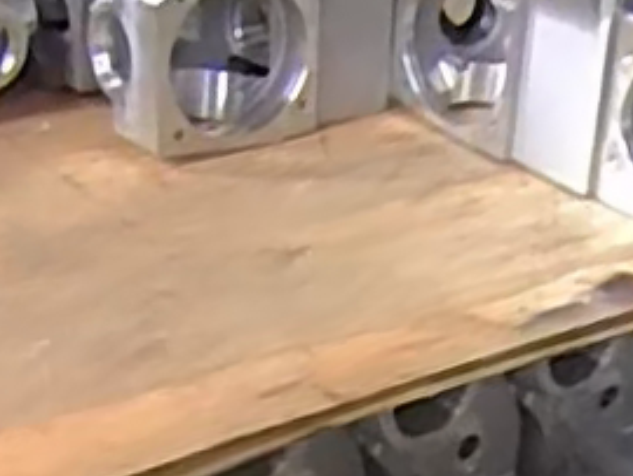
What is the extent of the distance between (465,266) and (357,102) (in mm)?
342

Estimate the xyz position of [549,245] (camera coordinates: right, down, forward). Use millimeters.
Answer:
(197, 6, 1158)

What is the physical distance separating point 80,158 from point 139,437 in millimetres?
552

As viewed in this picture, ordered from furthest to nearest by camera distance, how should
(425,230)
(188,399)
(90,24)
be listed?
(90,24) > (425,230) > (188,399)

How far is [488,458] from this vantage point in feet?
3.940

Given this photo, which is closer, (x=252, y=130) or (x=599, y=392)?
(x=599, y=392)

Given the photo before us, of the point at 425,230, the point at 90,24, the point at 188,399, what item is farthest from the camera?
the point at 90,24

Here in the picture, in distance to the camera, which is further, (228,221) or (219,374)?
(228,221)

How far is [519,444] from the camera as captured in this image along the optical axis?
47.78 inches

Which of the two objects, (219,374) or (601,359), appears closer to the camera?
(219,374)

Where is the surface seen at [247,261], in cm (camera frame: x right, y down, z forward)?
(-5.8, 1.9, 115.2)

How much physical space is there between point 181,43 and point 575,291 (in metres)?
0.498

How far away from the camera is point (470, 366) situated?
985mm

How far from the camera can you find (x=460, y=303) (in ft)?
3.501

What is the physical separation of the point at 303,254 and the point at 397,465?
19.1 cm

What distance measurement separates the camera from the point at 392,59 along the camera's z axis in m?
1.383

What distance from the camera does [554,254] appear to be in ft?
3.756

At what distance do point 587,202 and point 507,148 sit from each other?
12.4 centimetres

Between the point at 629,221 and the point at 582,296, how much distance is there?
0.494 feet

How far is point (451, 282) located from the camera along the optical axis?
109.2cm

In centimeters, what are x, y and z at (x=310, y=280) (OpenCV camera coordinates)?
(-0.5, 3.4, 112.4)

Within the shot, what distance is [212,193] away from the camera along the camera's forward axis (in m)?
1.291

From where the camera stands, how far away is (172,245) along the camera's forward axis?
1.170 metres
